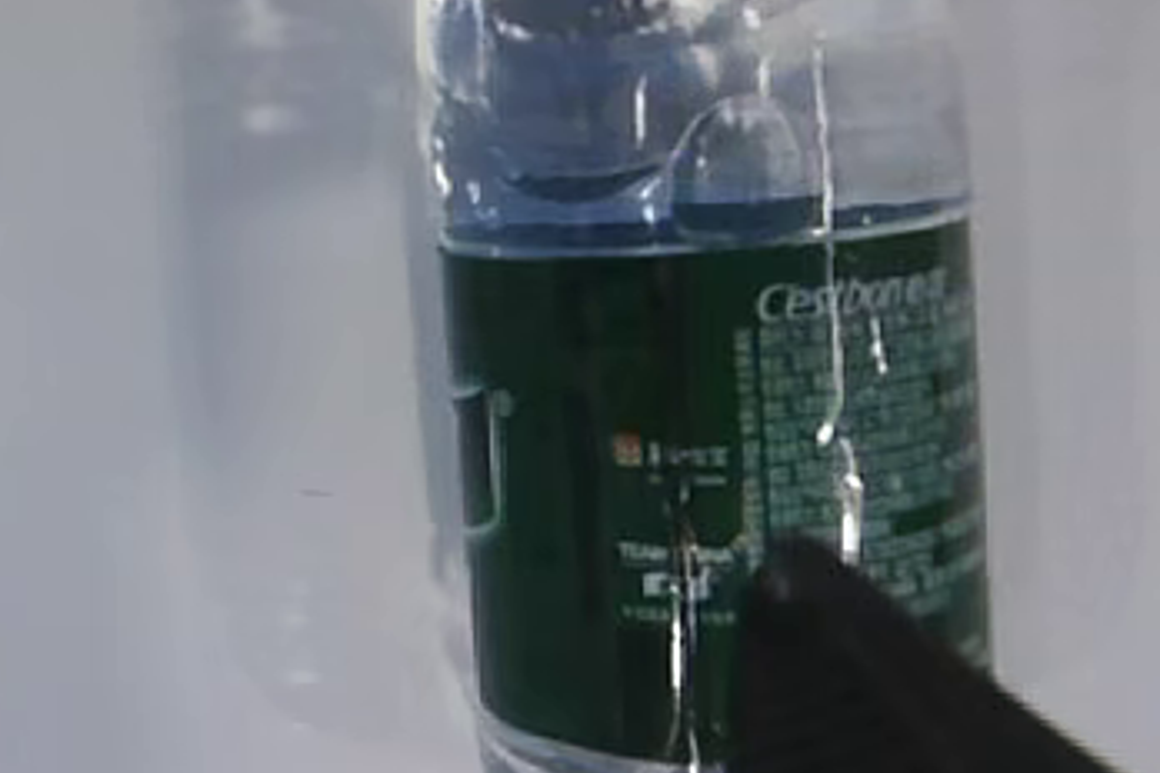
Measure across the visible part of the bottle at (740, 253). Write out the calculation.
True size ≈ 5.8 cm
Endpoints: (434, 264), (970, 245)
Apparent size = sqrt((970 - 434)^2 + (264 - 245)^2) = 536 px
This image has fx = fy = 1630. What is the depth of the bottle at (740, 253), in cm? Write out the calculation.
Distance from the camera = focal length * true size / apparent size = 1630 * 5.8 / 536 = 17.6 cm
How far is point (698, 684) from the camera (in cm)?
17.1
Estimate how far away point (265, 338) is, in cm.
22.8
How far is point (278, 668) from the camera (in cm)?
23.2
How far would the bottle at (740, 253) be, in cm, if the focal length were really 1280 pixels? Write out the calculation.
Distance from the camera = focal length * true size / apparent size = 1280 * 5.8 / 536 = 13.9 cm
